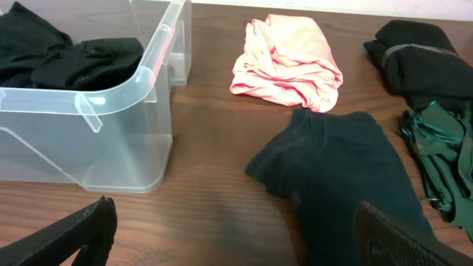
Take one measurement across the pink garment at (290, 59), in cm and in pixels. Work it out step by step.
Physical span: about 14.5 cm
Opposite edges: (244, 49), (340, 71)
Span in the image = sqrt((340 - 244)^2 + (71 - 49)^2) = 98 px
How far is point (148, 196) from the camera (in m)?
0.23
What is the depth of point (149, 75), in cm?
14.0
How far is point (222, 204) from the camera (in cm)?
23.0
